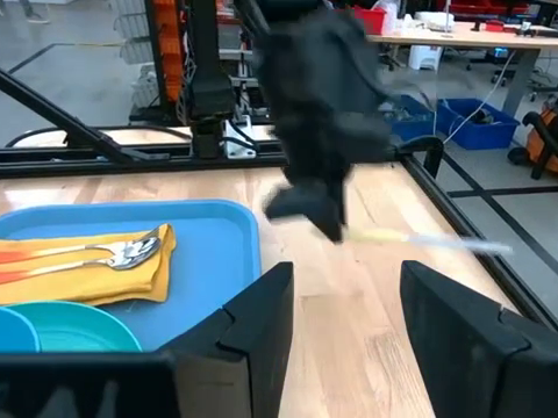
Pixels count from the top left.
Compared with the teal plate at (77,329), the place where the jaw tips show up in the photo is higher.
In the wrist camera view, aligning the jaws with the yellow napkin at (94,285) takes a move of 23.9 cm left and 15.7 cm down.
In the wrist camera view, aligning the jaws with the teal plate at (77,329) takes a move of 23.7 cm left and 18.0 cm down.
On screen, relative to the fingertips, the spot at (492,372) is lower.
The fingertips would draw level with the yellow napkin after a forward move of 24.6 cm.
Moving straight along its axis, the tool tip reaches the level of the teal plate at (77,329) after 20.2 cm.
